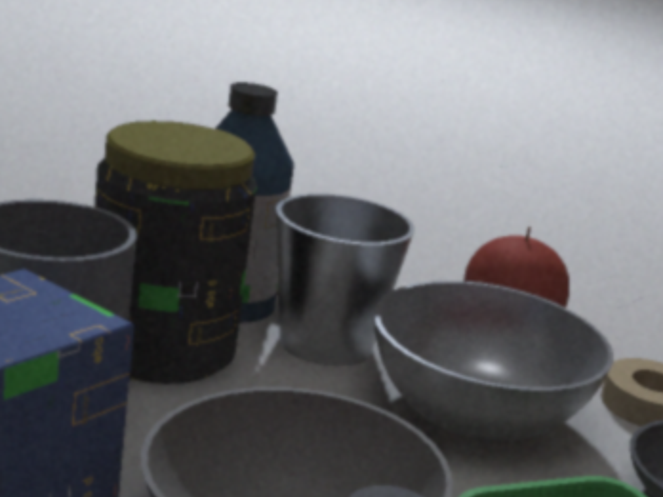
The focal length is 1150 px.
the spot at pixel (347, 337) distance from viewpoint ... 723 millimeters
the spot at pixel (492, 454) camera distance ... 655 millimeters
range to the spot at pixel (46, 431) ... 461 millimeters
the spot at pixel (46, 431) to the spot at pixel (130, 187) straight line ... 207 millimeters
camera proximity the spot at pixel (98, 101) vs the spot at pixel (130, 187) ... The spot at pixel (130, 187)
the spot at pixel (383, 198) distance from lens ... 1057 millimeters
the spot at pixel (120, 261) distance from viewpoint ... 585 millimeters
